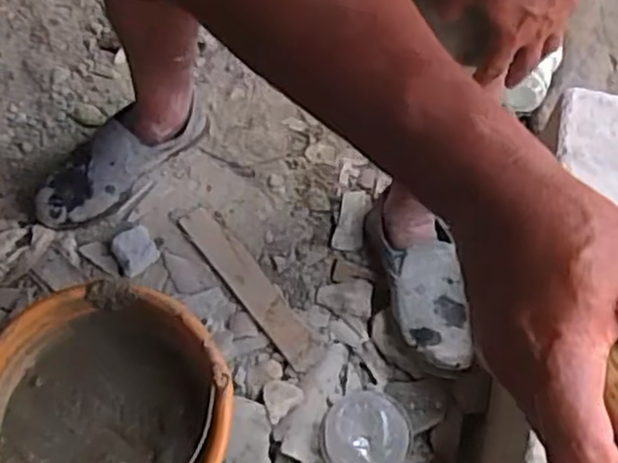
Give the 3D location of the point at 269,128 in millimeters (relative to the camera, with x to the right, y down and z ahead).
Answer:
(-57, -150, 1070)

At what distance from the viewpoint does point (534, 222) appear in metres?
0.29

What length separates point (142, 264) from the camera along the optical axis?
94.7 cm

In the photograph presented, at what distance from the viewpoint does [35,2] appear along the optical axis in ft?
3.81

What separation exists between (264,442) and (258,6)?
23.97 inches

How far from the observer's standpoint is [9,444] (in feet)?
2.39

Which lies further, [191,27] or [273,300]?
[273,300]

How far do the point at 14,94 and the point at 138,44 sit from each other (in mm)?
343

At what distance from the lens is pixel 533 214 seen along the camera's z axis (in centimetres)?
29.7

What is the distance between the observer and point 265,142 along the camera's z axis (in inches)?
41.77

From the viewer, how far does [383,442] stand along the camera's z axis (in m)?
0.80

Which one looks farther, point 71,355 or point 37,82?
point 37,82

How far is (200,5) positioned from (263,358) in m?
0.60

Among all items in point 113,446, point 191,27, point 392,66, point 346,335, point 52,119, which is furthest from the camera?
point 52,119

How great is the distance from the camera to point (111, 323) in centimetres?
77.9

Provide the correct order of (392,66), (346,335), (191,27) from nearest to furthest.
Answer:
1. (392,66)
2. (191,27)
3. (346,335)

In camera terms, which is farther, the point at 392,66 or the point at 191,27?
the point at 191,27

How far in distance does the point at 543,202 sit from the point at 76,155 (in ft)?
2.66

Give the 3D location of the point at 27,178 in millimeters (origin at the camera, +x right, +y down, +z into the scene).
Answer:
(-384, -73, 1009)

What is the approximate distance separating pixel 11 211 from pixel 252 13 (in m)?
0.71

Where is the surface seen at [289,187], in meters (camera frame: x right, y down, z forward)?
(-0.027, -0.062, 1.032)

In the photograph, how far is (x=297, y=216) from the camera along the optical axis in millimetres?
1011

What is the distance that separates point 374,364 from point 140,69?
1.504ft
